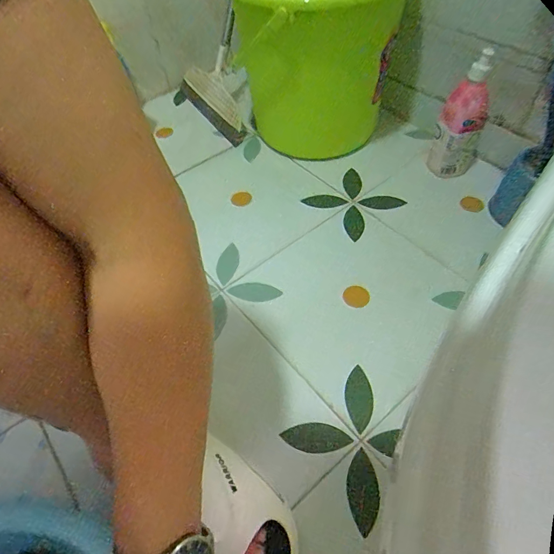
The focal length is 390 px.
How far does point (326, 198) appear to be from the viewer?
74.3cm

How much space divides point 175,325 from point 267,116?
0.734 metres

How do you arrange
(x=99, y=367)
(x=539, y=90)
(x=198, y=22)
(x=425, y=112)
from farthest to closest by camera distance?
(x=198, y=22) > (x=425, y=112) > (x=539, y=90) > (x=99, y=367)

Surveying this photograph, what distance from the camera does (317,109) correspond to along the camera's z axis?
0.825m

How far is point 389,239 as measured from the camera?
2.177ft

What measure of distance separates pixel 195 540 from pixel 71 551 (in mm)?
190

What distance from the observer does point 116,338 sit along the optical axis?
238 mm

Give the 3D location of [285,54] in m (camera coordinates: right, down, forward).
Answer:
(0.015, -0.389, 0.679)

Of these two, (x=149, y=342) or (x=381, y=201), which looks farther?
(x=381, y=201)

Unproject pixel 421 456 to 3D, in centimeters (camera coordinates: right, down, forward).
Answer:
(16.8, 20.9, 45.1)

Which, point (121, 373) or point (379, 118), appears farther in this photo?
point (379, 118)

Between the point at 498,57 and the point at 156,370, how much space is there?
638 mm

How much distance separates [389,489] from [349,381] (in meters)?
0.133

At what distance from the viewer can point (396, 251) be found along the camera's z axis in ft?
2.099

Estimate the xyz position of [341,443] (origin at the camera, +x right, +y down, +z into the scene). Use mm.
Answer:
(79, 204, 475)

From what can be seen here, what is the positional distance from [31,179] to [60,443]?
44.8 cm

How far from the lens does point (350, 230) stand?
0.695 meters

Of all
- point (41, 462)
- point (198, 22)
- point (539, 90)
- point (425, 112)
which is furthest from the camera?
point (198, 22)

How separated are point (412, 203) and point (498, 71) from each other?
0.877ft

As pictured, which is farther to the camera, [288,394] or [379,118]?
[379,118]

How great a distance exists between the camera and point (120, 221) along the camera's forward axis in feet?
0.659

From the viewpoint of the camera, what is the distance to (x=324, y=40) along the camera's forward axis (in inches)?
22.43

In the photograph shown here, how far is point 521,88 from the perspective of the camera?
602 millimetres
